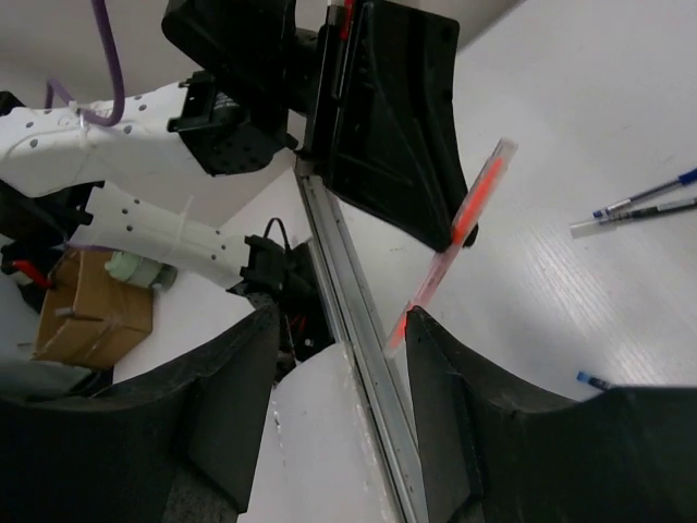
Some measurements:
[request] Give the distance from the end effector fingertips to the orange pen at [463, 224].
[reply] 78 mm
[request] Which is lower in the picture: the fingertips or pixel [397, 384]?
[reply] pixel [397, 384]
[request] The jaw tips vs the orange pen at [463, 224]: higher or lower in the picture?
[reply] lower
